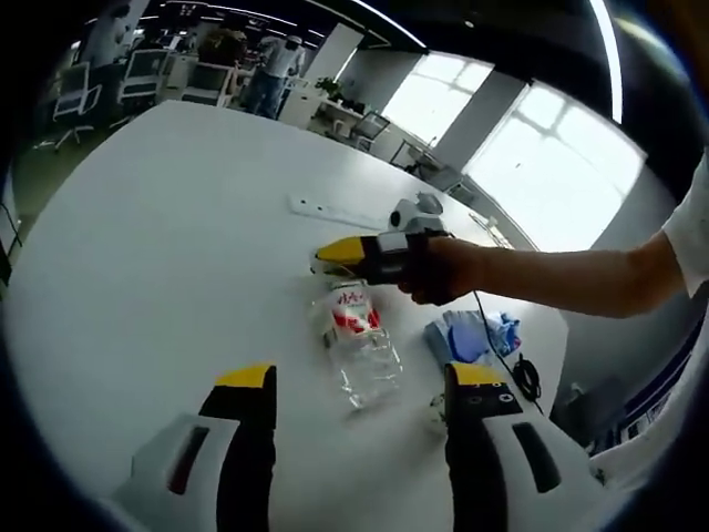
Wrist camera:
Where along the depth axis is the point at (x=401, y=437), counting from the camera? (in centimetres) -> Measured from the camera, the point at (x=401, y=437) is 19.0 centimetres away.
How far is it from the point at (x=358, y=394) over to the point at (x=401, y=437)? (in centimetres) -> distance from the point at (x=358, y=394) to the point at (x=401, y=437) is roughly 7.2 centimetres
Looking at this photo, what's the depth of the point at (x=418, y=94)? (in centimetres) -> From where the picture was taken, the point at (x=418, y=94) is about 317.8 centimetres away.
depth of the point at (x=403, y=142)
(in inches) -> Measured from the camera, the point at (x=403, y=142) is 110.8 inches away.
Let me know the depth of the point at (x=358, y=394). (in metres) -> The distance between the lens and the point at (x=358, y=394) is 0.195 metres.
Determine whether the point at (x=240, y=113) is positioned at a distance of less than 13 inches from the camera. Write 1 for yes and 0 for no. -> 0
